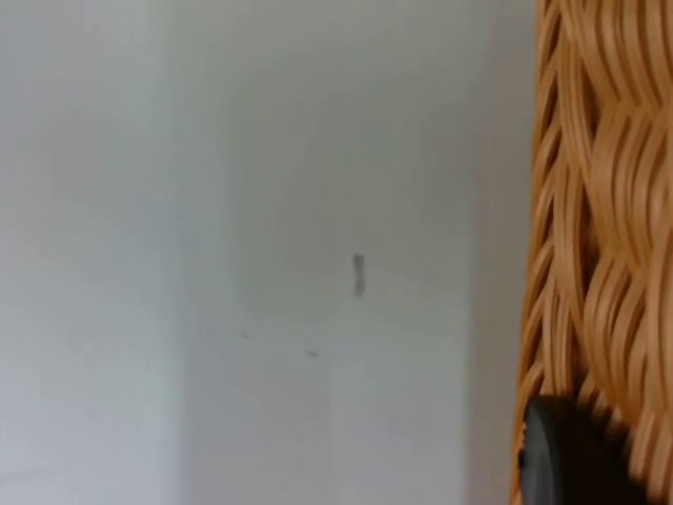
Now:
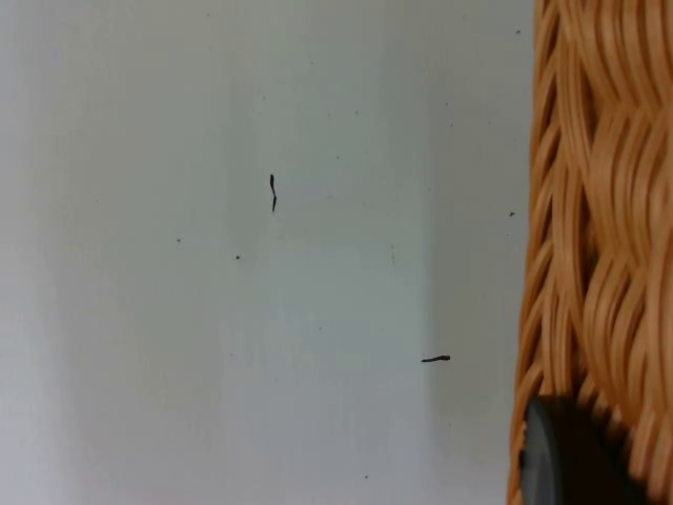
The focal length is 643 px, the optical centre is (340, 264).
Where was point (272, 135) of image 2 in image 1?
[363, 208]
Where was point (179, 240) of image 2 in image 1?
[246, 336]
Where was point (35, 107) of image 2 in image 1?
[80, 182]
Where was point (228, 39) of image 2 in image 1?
[315, 93]
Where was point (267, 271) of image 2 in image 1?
[349, 372]
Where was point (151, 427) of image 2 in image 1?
out of view
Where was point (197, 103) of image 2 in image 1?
[274, 172]
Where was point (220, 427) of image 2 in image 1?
out of view
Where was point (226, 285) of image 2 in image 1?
[300, 388]
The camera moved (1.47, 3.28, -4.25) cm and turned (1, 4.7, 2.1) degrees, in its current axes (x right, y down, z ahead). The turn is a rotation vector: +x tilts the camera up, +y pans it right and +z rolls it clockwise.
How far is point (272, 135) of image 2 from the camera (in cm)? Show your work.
In image 1: (363, 208)
Lens distortion: small
Without the rotation = (363, 208) rotated by (-1, -4.7, -2.1) degrees = (308, 219)
Shift in y = 219 - 135 = 84 px
Pixels from centre = 219 - 264 = -45 px
Depth = (focal length × move down - pixels from centre × move ahead) / shift = (643 × 3.28 - (-45) × (-4.25)) / 84 = (2109.04 - 191.25) / 84 = 1917.79 / 84 = 22.8 cm
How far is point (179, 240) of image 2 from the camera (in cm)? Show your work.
In image 1: (246, 336)
Lens distortion: small
Without the rotation = (246, 336) rotated by (-1, -4.7, -2.1) degrees = (194, 353)
Shift in y = 353 - 240 = 113 px
Pixels from centre = 353 - 264 = 89 px
Depth = (focal length × move down - pixels from centre × move ahead) / shift = (643 × 3.28 - 89 × (-4.25)) / 113 = (2109.04 - (-378.25)) / 113 = 2487.29 / 113 = 22.0 cm
